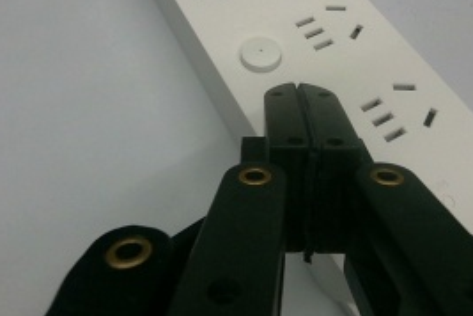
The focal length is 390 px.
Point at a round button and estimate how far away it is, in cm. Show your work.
Pixel: (261, 54)
Endpoints: (241, 55), (280, 55)
Size in pixels = 280 - 241 = 39 px
True size ≈ 1.4 cm
Depth = focal length · true size / size in pixels = 390 · 1.4 / 39 = 14.0 cm
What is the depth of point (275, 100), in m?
0.102
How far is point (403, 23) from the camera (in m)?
0.191
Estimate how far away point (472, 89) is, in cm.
17.1
